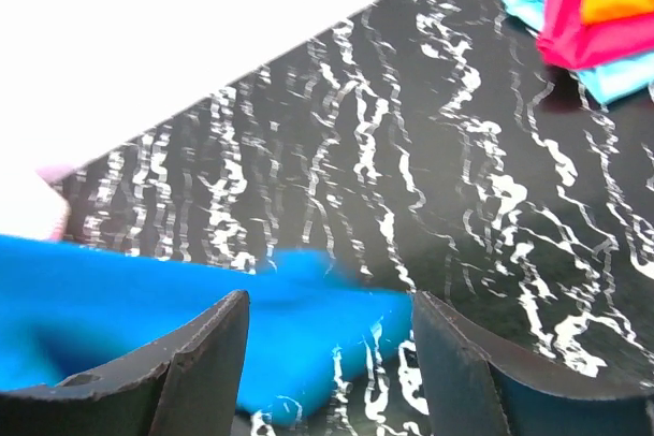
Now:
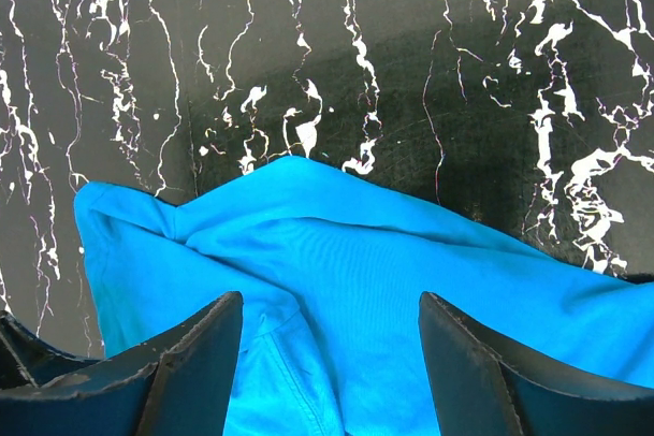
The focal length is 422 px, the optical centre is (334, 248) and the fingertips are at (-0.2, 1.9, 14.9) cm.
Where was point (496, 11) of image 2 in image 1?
[483, 240]
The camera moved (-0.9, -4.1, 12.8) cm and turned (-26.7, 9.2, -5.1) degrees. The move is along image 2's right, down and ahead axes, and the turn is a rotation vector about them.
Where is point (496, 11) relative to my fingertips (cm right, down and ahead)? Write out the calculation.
Same point in image 1: (483, 240)
Lens distortion: small
Without the rotation = (483, 240) rotated by (26.7, -9.2, 5.1) degrees = (432, 43)
Shift in x = 432 - 496 = -64 px
Pixels from centre = 432 - 334 = 98 px
Depth = (focal length · move right - pixels from centre · move ahead) / shift = (422 · (-0.9) - 98 · 12.8) / (-64) = (-379.8 - 1254.4) / (-64) = -1634.2 / (-64) = 25.5 cm
Right of the camera ≈ 10.0 cm
Down from the camera ≈ -14.5 cm
From the fingertips = (right, down, depth) - fingertips = (10.0, -14.5, 25.5) - (-0.2, 1.9, 14.9) = (10.2, -16.4, 10.6) cm
If I closed now, would that point be between the fingertips? no
